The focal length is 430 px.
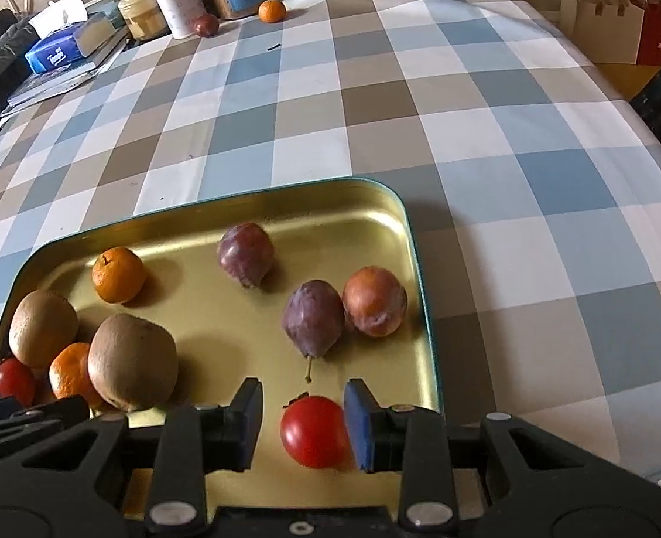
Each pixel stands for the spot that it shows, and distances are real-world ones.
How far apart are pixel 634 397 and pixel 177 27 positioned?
0.708 m

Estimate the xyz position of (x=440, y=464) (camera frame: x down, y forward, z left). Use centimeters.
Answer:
(3.4, 7.0, -2.0)

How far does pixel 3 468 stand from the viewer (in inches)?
2.10

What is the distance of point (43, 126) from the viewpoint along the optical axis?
536 millimetres

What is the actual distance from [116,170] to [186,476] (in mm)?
413

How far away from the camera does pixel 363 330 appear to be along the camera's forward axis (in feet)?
0.753

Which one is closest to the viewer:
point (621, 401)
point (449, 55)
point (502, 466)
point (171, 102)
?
point (502, 466)

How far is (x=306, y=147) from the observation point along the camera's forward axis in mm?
356

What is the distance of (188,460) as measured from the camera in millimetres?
69

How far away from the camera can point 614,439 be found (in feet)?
0.596

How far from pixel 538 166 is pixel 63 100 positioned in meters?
0.678

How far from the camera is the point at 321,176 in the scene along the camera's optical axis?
331 millimetres

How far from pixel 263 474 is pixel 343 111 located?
30.5 cm

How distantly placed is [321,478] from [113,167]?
369mm

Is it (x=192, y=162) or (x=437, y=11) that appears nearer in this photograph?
(x=192, y=162)

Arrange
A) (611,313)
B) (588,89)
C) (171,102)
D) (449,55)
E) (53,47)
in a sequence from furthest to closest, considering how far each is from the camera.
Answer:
(53,47)
(171,102)
(449,55)
(588,89)
(611,313)

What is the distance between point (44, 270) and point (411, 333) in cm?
29.8

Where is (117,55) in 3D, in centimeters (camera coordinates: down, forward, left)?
(-37.3, 62.6, 36.1)

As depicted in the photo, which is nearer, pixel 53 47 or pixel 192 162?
pixel 192 162

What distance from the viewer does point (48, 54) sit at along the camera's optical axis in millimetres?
617

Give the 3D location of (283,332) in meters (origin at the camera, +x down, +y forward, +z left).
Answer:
(0.038, 0.258, 0.028)

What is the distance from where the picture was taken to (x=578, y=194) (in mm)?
276

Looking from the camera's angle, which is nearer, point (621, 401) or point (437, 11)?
point (621, 401)
